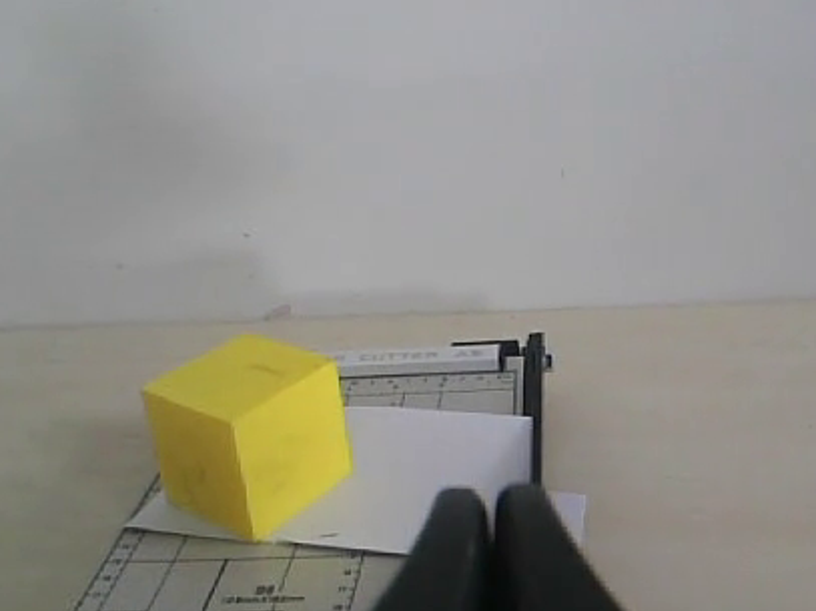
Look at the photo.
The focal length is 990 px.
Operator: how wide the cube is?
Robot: Approximately 0.082 m
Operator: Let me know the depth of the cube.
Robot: Approximately 0.403 m
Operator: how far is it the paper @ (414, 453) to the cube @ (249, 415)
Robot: Approximately 0.097 m
